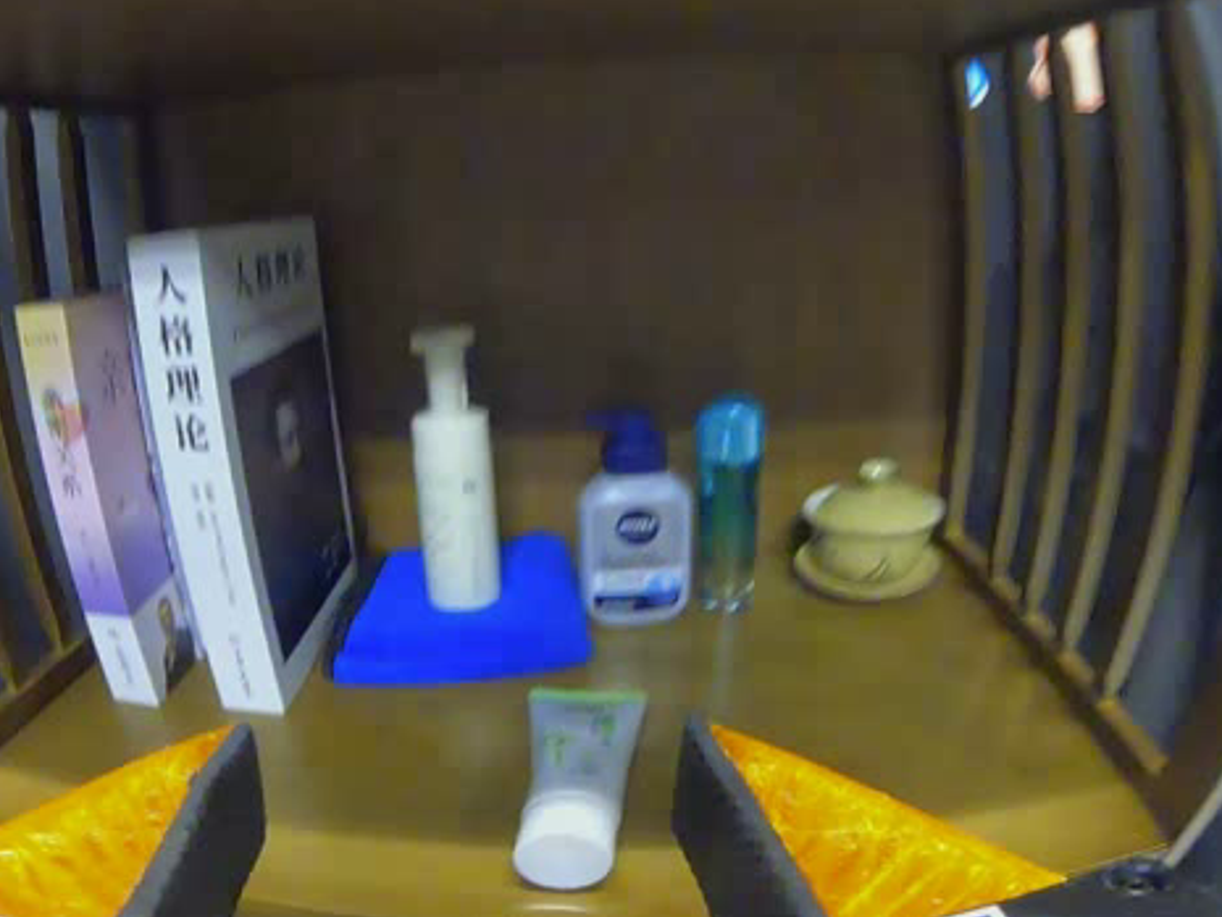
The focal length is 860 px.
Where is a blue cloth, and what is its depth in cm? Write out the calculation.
Position in the image: (408, 639)
Edges: (347, 628), (576, 598)
Size in the image = √((576 − 347)² + (628 − 598)²) = 231 px
Physical size ≈ 12.9 cm
Depth = focal length × physical size ÷ size in the image = 860 × 12.9 ÷ 231 = 48.0 cm
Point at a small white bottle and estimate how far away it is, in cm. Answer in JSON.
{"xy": [629, 503], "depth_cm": 44.1}
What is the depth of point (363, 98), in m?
0.471
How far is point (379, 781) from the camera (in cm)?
34.6
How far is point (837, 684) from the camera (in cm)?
38.3
